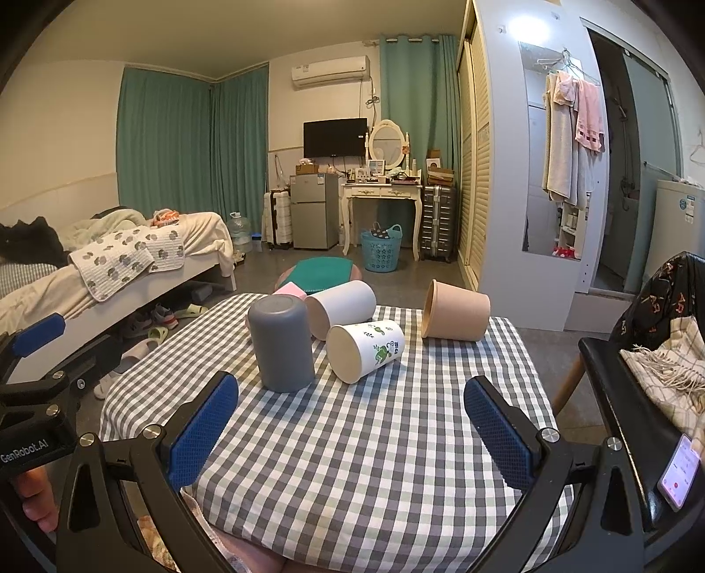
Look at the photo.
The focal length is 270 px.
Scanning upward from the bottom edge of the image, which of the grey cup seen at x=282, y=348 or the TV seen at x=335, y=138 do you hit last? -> The TV
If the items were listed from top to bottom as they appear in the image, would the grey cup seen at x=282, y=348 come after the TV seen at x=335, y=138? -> Yes
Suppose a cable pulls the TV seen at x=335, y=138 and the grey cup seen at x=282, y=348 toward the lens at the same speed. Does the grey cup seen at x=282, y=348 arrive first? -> Yes
